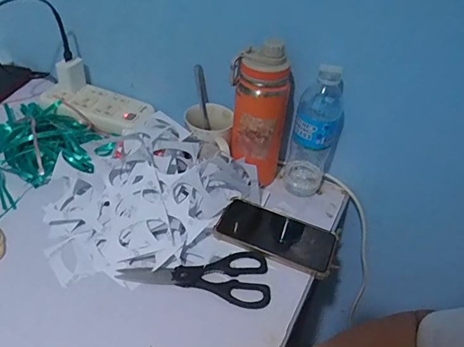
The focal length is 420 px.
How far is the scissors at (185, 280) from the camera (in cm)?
53.9
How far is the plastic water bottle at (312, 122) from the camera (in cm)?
62.0
